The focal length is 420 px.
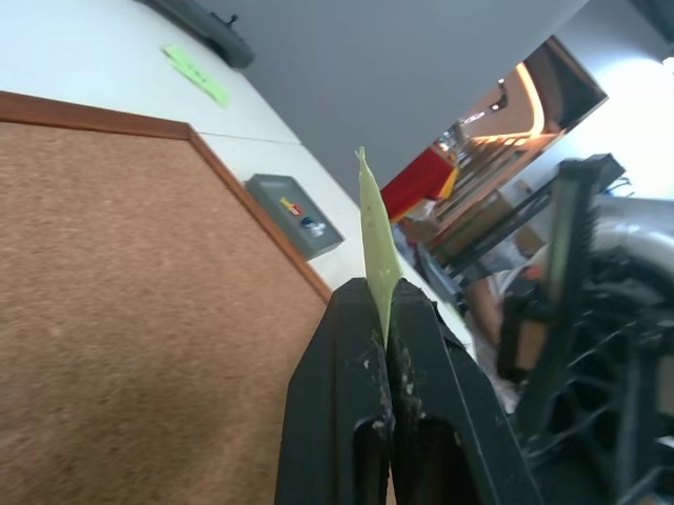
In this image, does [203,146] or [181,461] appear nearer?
[181,461]

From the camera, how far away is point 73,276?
0.492 feet

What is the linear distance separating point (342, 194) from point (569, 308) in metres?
0.509

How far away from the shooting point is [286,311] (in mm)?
246

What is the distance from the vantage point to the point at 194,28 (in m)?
0.598

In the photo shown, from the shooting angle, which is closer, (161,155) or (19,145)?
(19,145)

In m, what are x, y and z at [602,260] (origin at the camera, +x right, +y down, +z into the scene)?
(0.087, 0.001, 0.133)

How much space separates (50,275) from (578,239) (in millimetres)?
176

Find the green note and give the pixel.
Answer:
(377,236)

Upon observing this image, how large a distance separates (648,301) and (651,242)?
0.80 inches

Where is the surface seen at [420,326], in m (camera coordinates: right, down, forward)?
(0.014, 0.012, 0.068)

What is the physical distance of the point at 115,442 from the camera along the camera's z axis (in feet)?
0.402

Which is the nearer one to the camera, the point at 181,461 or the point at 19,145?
the point at 181,461

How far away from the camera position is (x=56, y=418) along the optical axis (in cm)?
11.5

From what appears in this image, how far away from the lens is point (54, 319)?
0.134m

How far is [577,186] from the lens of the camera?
12.6 centimetres

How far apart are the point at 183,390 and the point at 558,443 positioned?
12.3 cm

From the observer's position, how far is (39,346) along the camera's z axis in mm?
124
